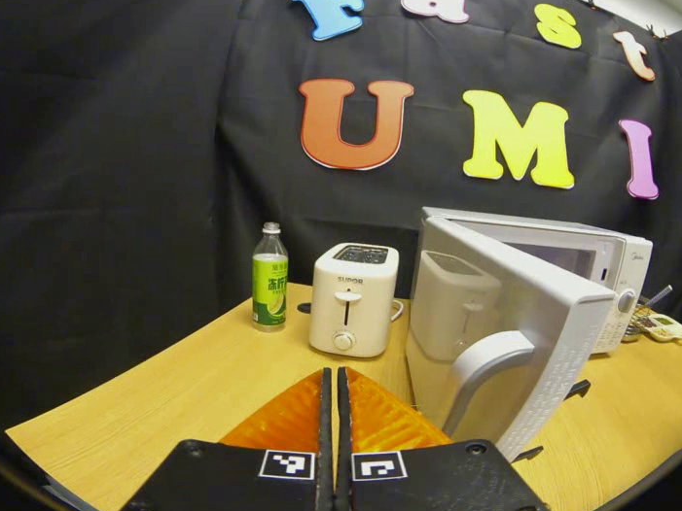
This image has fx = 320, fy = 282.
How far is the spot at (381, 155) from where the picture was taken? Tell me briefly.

Roughly 75.5 cm.

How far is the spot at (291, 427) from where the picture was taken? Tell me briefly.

Roughly 9.4 cm.

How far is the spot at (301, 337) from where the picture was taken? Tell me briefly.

Roughly 49.7 cm.

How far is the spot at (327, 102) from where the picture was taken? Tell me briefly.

Roughly 74.1 cm.

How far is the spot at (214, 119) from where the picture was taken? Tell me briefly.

Roughly 70.5 cm.

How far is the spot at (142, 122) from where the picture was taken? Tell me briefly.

Roughly 53.4 cm.

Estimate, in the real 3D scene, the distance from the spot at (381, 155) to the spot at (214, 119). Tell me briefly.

~46.2 cm

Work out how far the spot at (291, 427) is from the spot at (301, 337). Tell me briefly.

That's roughly 41.5 cm.

